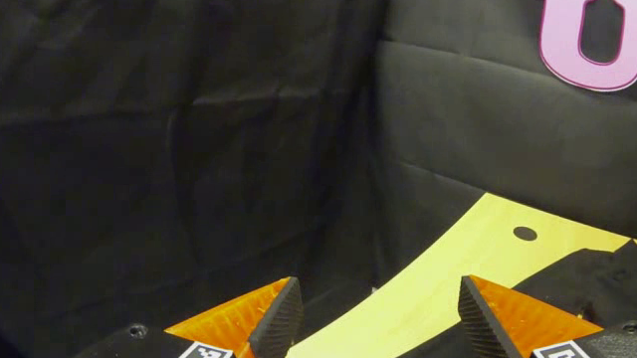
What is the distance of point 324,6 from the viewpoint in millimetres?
606

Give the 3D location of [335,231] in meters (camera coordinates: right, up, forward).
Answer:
(0.052, -0.194, 1.019)

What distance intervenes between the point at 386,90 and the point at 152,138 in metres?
0.708

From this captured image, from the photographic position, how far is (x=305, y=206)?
2.768ft

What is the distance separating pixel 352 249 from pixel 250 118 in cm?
68.0

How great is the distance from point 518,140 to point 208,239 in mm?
777

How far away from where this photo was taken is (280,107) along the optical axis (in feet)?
2.129

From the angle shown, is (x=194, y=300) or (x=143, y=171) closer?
(x=143, y=171)

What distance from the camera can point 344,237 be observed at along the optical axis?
1.050 meters

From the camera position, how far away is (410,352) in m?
0.296

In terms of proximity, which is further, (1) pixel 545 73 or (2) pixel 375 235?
(2) pixel 375 235

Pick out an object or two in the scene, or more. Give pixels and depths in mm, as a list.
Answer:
- black cloth garment (593, 280): 345 mm

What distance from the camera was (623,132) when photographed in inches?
18.27

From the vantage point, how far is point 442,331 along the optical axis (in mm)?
321

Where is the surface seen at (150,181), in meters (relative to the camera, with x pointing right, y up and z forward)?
(-0.292, -0.016, 0.494)

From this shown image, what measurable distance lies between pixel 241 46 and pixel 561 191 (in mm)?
819

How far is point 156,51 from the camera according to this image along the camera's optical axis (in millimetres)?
409

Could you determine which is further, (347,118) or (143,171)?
(347,118)
